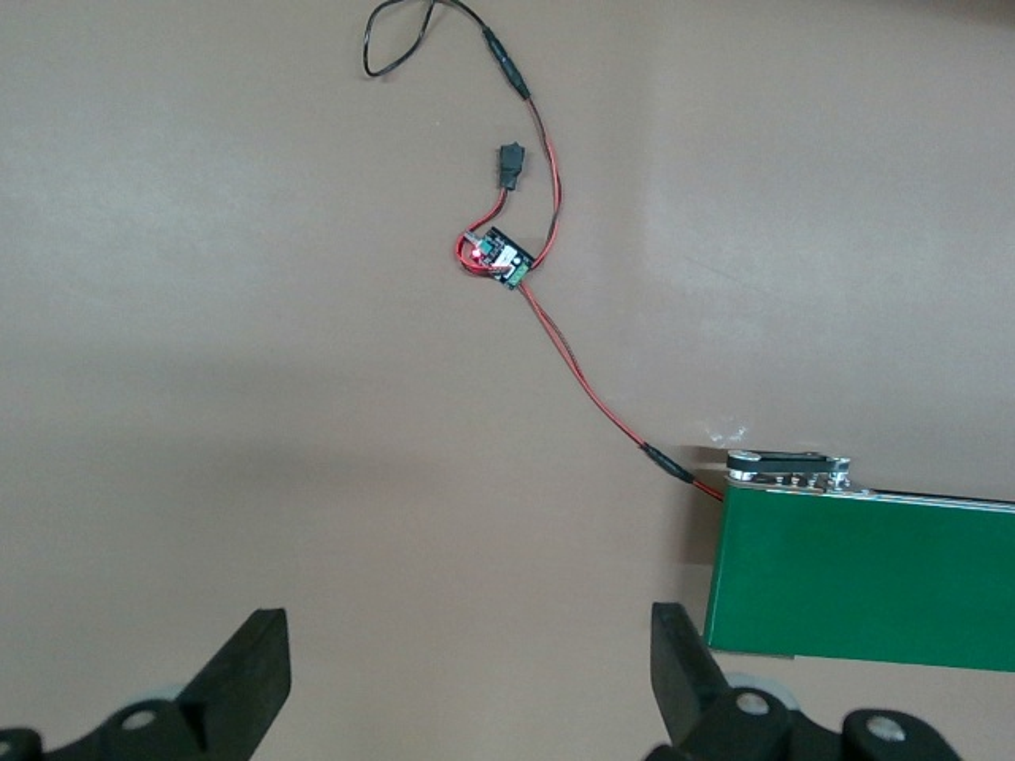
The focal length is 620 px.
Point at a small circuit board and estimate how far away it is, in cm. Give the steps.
Position in the image: (498, 252)
Endpoints: (480, 241), (524, 276)
Size in the image = √((524 - 480)² + (276 - 241)²) = 56 px
True size ≈ 5.0 cm
Distance from the camera = focal length · true size / size in the image = 620 · 5.0 / 56 = 55.4 cm
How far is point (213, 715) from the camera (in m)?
0.114
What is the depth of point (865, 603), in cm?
53.8
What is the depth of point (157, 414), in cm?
56.8
